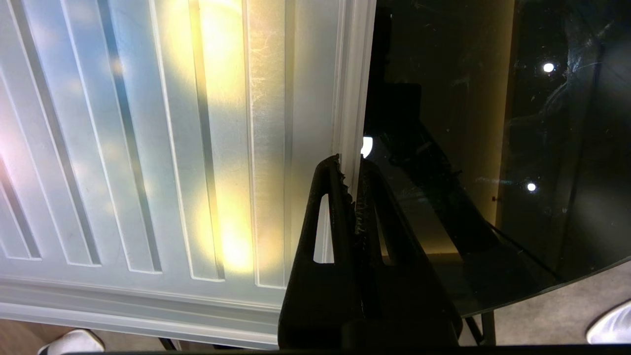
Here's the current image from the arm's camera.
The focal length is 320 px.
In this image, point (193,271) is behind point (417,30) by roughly 3 cm.
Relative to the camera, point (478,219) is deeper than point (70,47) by 5 cm.
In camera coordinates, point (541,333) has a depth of 73 cm.
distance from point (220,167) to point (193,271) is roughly 7 cm
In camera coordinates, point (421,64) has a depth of 17 cm.
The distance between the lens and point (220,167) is 16 cm.
